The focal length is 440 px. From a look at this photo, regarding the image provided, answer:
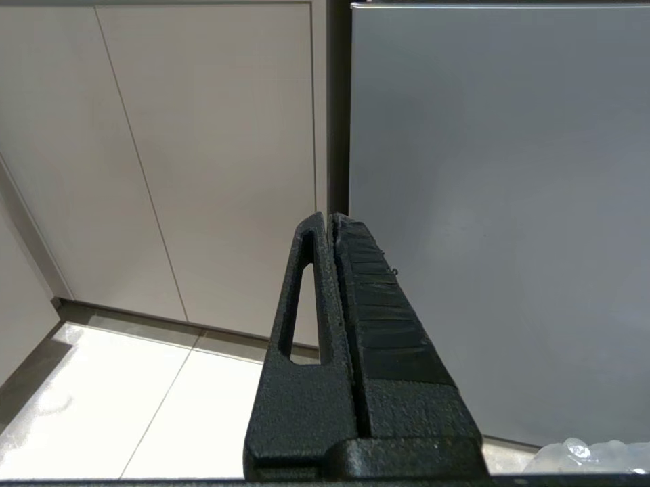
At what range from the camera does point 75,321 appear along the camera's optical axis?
3.569 ft

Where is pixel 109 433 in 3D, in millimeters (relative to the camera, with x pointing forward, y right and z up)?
(880, -449, -397)

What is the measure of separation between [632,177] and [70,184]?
0.873m

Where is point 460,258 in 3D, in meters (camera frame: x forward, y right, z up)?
(0.598, 0.180, -0.019)

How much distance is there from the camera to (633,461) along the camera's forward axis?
68.2 centimetres

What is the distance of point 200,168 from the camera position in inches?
27.99

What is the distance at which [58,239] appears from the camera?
924 mm

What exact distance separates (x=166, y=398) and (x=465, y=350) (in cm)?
64.0

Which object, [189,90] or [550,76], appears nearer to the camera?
[550,76]

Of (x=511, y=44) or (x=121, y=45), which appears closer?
(x=511, y=44)

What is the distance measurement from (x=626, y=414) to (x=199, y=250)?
756 millimetres

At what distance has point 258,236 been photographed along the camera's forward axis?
774 millimetres

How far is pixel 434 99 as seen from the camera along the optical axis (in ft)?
1.574

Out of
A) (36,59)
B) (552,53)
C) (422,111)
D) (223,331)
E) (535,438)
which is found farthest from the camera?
(223,331)

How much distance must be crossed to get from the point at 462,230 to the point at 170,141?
1.519ft

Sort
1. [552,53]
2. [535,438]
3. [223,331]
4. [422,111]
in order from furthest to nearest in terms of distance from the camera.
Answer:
[223,331] > [535,438] > [422,111] > [552,53]

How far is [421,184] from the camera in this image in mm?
547

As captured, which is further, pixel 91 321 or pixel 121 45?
pixel 91 321

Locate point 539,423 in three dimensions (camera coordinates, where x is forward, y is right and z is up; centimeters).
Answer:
(76.6, 36.3, -30.7)

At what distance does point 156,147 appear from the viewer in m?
0.707

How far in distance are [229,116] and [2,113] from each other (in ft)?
1.461

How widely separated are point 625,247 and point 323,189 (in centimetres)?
39.3

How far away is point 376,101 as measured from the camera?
498 mm
